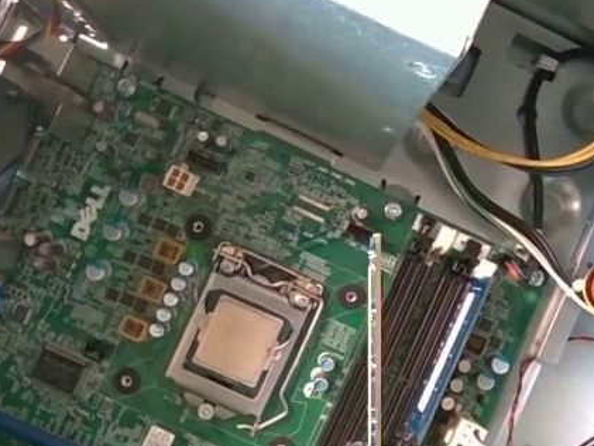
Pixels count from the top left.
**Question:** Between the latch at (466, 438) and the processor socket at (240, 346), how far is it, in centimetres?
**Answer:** Roughly 10.3 cm.

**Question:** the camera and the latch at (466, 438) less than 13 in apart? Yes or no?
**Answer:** Yes.

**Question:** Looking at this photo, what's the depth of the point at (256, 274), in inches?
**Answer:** Roughly 9.8 in.

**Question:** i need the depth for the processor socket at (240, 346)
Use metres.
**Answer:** Roughly 0.245 m.

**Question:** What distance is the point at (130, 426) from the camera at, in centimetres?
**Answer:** Roughly 25.0 cm.

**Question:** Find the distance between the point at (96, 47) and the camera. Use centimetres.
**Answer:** Roughly 26.3 cm.

